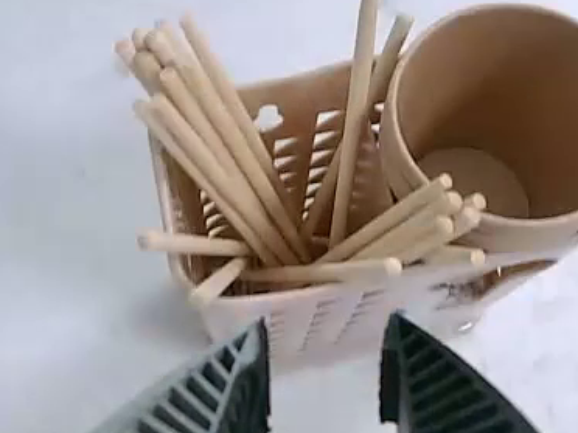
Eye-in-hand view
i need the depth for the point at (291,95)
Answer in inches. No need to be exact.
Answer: 10 in
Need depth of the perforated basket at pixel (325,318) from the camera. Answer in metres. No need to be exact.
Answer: 0.26 m
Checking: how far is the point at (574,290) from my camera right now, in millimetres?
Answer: 378 mm
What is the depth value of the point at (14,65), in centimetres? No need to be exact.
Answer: 41 cm
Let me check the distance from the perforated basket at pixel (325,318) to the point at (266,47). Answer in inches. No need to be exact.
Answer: 9 in
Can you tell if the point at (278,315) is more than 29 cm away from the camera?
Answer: no
